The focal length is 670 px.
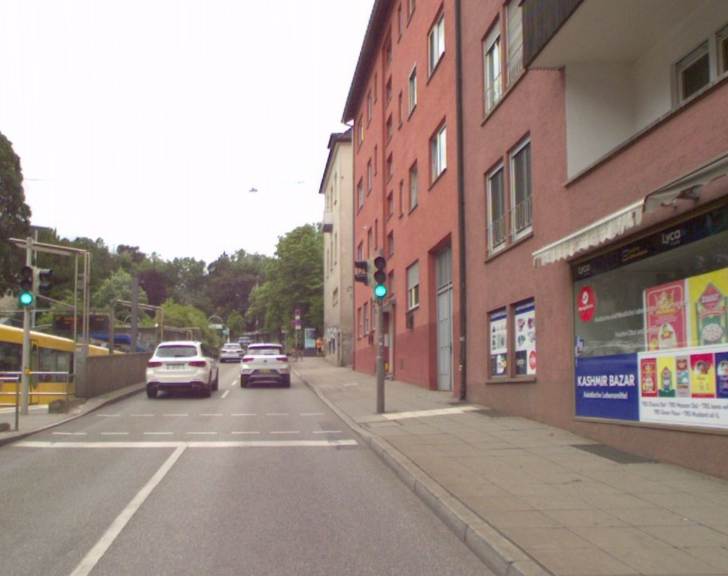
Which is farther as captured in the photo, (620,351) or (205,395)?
(205,395)

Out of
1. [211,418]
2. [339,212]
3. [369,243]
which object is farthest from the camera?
[339,212]

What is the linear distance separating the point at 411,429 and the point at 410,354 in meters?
9.89

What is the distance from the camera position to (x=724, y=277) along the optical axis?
709 centimetres

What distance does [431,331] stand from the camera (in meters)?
18.4

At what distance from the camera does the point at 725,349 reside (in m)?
7.02

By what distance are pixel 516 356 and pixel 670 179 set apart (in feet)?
19.0

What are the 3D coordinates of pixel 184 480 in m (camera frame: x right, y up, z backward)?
(-2.00, -2.11, -7.13)

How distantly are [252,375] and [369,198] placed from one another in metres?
10.2

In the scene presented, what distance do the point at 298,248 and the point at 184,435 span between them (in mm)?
51469

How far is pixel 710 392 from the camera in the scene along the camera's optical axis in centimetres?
719

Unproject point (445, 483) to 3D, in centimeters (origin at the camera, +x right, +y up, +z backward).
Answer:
(74, -185, -649)

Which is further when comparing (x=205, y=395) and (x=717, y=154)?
(x=205, y=395)

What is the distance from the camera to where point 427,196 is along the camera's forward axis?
61.7ft

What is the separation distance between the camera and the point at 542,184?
11.4 m

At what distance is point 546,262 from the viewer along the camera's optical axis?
33.0ft

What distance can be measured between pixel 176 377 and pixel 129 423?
539cm

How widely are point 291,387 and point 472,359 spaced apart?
9902mm

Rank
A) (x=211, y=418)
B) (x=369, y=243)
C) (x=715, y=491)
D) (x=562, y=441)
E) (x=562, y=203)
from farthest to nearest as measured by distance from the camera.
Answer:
(x=369, y=243)
(x=211, y=418)
(x=562, y=203)
(x=562, y=441)
(x=715, y=491)

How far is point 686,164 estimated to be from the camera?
774cm

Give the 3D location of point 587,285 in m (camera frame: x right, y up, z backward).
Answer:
(3.08, -0.01, -10.28)

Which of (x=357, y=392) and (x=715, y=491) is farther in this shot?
(x=357, y=392)

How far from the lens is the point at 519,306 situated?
40.7ft
